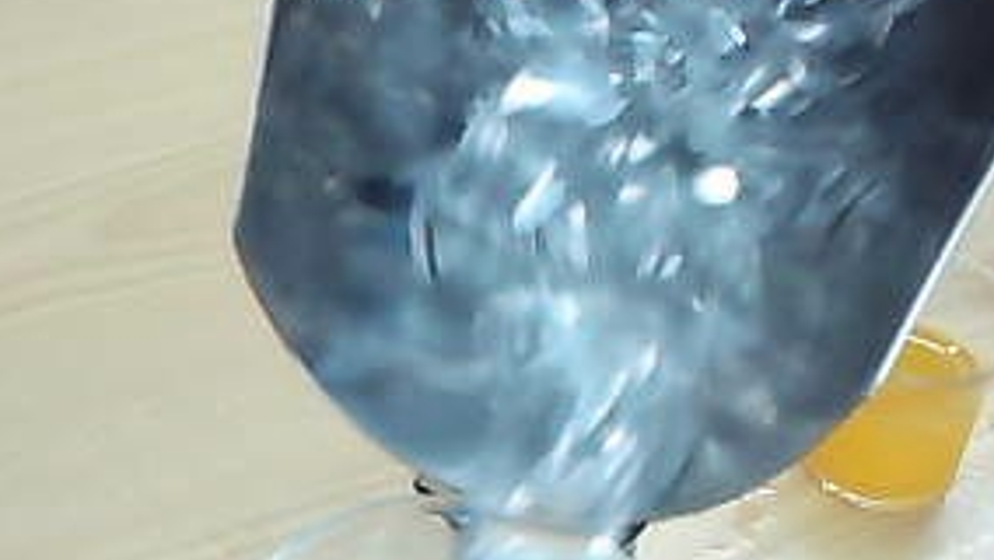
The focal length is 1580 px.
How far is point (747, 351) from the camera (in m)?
0.22
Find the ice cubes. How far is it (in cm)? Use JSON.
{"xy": [596, 194], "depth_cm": 22.5}
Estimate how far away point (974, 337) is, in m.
0.47
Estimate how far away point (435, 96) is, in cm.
23.1
